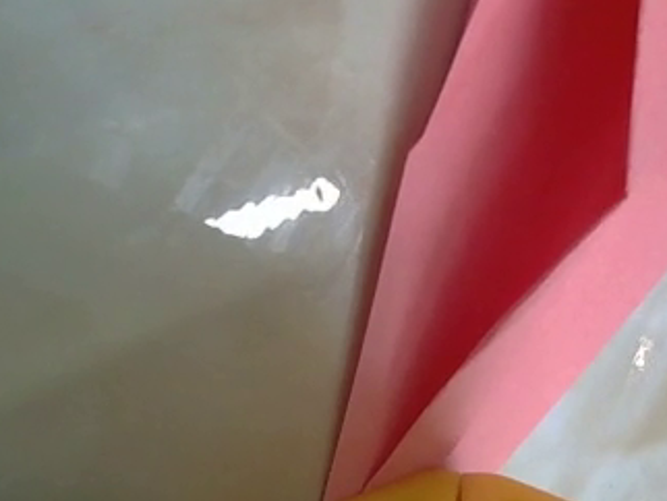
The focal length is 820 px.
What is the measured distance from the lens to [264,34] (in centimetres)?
5.9

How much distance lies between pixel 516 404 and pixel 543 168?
0.031 metres

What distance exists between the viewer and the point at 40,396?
0.060 metres

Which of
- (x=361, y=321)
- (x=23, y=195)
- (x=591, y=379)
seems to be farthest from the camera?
(x=591, y=379)

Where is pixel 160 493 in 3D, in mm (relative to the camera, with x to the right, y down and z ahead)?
(-14, 20, 70)

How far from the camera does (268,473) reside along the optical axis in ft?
0.251

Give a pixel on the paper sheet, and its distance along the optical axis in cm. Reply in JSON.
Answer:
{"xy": [566, 187], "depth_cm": 8.7}

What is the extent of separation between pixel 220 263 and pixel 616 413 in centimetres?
7.6

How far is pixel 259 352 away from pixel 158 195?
0.018m

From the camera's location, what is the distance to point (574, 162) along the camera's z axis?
86mm

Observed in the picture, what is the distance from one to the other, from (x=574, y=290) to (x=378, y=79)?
4.3cm

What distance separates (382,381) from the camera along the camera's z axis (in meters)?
0.080

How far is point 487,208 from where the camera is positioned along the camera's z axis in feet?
0.263

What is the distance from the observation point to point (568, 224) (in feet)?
0.295

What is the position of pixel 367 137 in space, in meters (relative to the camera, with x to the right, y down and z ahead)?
(0.003, -0.009, 0.068)

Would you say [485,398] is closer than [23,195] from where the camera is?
No

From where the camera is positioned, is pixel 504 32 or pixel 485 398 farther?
pixel 485 398

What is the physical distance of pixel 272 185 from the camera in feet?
0.211
